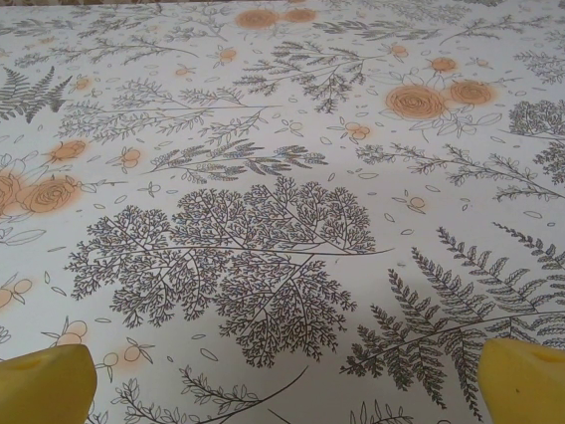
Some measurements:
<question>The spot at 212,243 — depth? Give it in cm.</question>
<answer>~20.1 centimeters</answer>
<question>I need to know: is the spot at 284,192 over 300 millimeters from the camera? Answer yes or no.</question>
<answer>No</answer>
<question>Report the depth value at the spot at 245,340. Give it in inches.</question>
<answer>~6.6 inches</answer>
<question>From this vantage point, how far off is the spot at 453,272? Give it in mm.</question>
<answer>~183 millimeters</answer>
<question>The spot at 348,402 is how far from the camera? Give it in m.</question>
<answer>~0.149 meters</answer>
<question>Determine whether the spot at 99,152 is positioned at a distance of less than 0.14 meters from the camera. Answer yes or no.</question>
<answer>No</answer>
